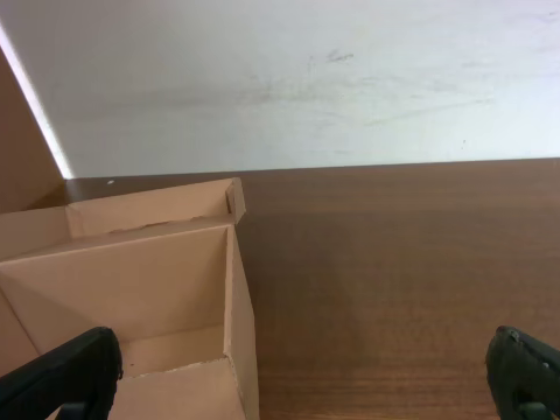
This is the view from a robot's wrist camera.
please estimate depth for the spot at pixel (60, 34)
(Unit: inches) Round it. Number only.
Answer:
24
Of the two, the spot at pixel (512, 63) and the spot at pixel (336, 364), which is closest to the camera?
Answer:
spot at pixel (336, 364)
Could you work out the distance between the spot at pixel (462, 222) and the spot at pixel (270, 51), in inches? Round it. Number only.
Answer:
14
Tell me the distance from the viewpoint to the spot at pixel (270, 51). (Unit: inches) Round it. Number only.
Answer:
22
